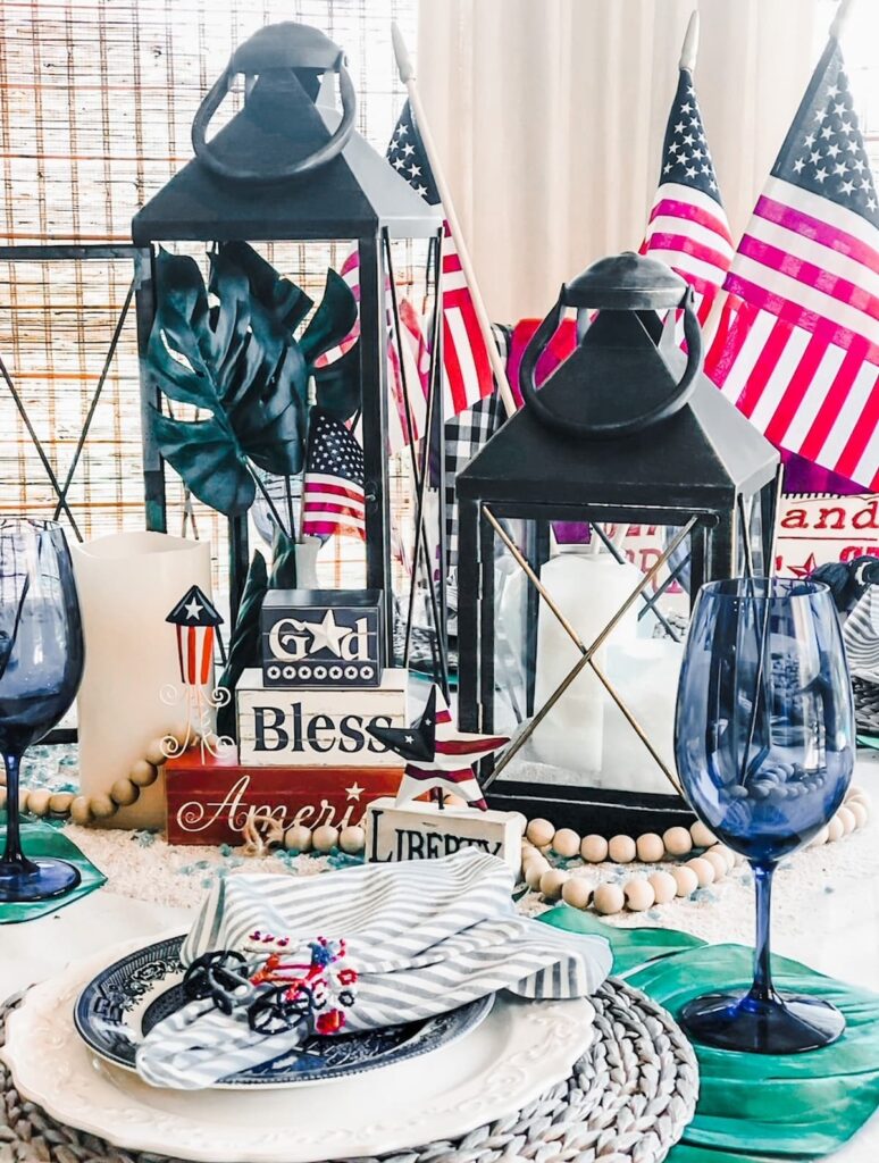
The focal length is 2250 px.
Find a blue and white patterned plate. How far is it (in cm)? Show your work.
Pixel: (310, 1062)
Edges: (77, 1003), (475, 1027)
Span in the image = √((475 − 77)² + (1027 − 1003)²) = 399 px
Physical span ≈ 18.6 cm
Depth = focal length × physical span ÷ span in the image = 2250 × 18.6 ÷ 399 = 104.9 cm
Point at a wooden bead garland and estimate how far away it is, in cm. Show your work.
Pixel: (647, 853)
Edges: (522, 878), (862, 827)
Span in the image = √((862 − 522)² + (878 − 827)²) = 344 px
Physical span ≈ 20.9 cm
Depth = focal length × physical span ÷ span in the image = 2250 × 20.9 ÷ 344 = 136.7 cm
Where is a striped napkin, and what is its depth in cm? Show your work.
Pixel: (385, 951)
Edges: (148, 1034), (601, 939)
Span in the image = √((601 − 148)² + (1034 − 939)²) = 463 px
Physical span ≈ 22.6 cm
Depth = focal length × physical span ÷ span in the image = 2250 × 22.6 ÷ 463 = 109.8 cm
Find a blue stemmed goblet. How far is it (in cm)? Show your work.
Pixel: (766, 770)
Edges: (762, 1053), (766, 578)
Span in the image = √((766 − 762)² + (1053 − 578)²) = 475 px
Physical span ≈ 23.6 cm
Depth = focal length × physical span ÷ span in the image = 2250 × 23.6 ÷ 475 = 111.8 cm
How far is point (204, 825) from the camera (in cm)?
144.7
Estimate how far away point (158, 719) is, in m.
1.49
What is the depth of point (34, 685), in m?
1.34
